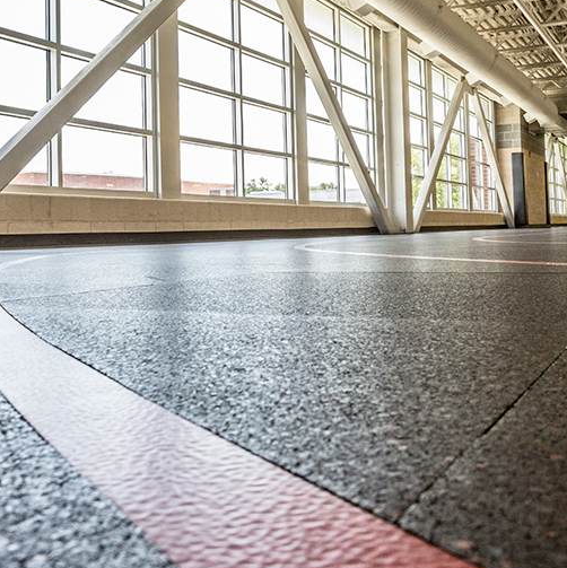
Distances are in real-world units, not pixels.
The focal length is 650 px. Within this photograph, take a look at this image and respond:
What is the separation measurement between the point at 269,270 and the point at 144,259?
6.98 ft

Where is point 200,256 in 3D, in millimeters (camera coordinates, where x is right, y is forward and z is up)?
(-820, 6418, 271)

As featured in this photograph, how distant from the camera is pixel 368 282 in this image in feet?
10.8

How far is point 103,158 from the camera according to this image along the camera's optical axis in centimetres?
1222

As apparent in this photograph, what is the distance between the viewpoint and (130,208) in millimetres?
12200

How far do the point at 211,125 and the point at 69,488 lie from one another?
14388 mm

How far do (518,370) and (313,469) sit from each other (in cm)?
64

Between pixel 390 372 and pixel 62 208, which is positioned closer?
pixel 390 372

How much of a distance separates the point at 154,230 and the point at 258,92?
205 inches

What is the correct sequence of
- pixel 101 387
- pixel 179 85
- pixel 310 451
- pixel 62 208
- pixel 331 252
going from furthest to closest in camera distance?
pixel 179 85 > pixel 62 208 > pixel 331 252 > pixel 101 387 > pixel 310 451

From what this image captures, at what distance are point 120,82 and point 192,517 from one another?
42.3 ft

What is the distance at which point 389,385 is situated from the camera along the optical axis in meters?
1.14

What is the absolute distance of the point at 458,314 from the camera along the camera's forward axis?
6.77 feet

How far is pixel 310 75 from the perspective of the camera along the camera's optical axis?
616 inches

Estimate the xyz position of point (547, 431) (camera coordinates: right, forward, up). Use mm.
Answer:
(344, 842, -192)

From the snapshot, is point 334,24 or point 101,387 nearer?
point 101,387

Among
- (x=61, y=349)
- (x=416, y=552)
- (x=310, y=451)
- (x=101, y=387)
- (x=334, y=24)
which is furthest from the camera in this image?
(x=334, y=24)

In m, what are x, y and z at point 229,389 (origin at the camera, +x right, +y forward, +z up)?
(-0.09, 1.15, -0.18)

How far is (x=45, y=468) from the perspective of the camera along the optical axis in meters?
0.74

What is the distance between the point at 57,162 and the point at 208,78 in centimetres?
451

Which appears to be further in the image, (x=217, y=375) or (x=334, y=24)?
(x=334, y=24)

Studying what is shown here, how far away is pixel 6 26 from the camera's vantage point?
10611mm

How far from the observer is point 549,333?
65.4 inches
